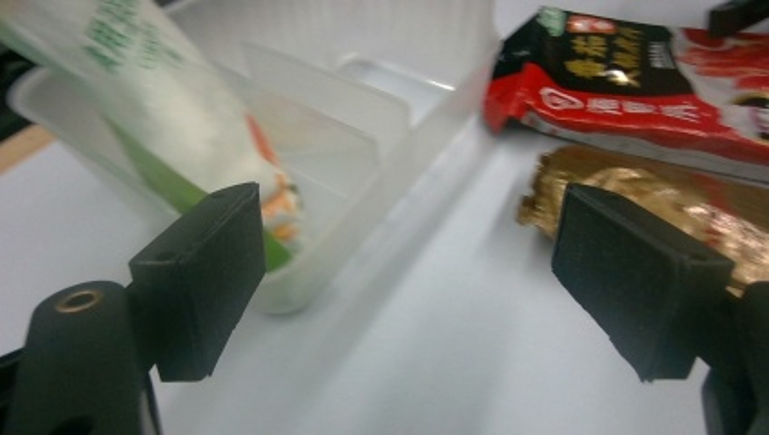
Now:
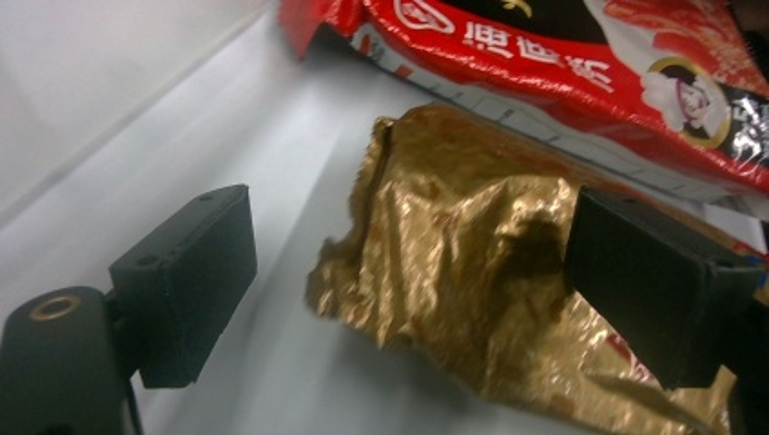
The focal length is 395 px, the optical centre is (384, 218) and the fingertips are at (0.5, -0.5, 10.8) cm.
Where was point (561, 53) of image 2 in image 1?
[656, 105]
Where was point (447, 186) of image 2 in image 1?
[577, 175]
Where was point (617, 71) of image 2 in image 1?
[701, 108]
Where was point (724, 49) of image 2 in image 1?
out of view
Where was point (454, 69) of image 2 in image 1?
[582, 126]
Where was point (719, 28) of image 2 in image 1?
out of view
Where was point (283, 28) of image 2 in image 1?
[485, 120]
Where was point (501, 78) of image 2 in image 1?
[612, 126]
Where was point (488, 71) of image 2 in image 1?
[604, 124]
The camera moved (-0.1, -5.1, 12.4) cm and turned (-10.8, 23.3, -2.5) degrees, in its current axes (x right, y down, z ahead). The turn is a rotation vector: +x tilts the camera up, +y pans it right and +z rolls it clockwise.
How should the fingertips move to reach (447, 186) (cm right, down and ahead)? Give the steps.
Same point in image 1: (577, 175)
Lens distortion: small
With the camera's turn undone = (577, 175) rotated by (10.8, -23.3, 2.5) degrees = (409, 110)
Parallax in y = 110 − 186 = -76 px
Pixels from centre = 110 − 218 = -108 px
Depth = (focal length × move down − pixels from centre × move ahead) / parallax = (395 × (-5.1) − (-108) × 12.4) / (-76) = (-2014.5 − (-1339.2)) / (-76) = -675.3 / (-76) = 8.9 cm
Right of the camera = (x − centre x) × depth / focal length = (447 − 384) × 8.9 / 395 = 1.4 cm
Down from the camera = (y − centre y) × depth / focal length = (186 − 218) × 8.9 / 395 = -0.7 cm
From the fingertips = (right, down, depth) − fingertips = (1.4, -0.7, 8.9) − (0.5, -0.5, 10.8) = (0.9, -0.2, -1.9) cm
Would the fingertips close on that exact spot? yes
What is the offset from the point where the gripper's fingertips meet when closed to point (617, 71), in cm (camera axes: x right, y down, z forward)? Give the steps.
Same point in image 1: (701, 108)
Lens distortion: small
With the camera's turn undone = (701, 108) rotated by (10.8, -23.3, 2.5) degrees = (509, 63)
Parallax in x = 509 − 617 = -108 px
Pixels from centre = 509 − 384 = 125 px
Depth = (focal length × move right − pixels from centre × move ahead) / parallax = (395 × (-0.1) − 125 × 12.4) / (-108) = (-39.5 − 1550) / (-108) = -1589.5 / (-108) = 14.7 cm
Right of the camera = (x − centre x) × depth / focal length = (617 − 384) × 14.7 / 395 = 8.7 cm
Down from the camera = (y − centre y) × depth / focal length = (71 − 218) × 14.7 / 395 = -5.5 cm
From the fingertips = (right, down, depth) − fingertips = (8.7, -5.5, 14.7) − (0.5, -0.5, 10.8) = (8.2, -5.0, 3.9) cm
Would the fingertips close on that exact spot? no
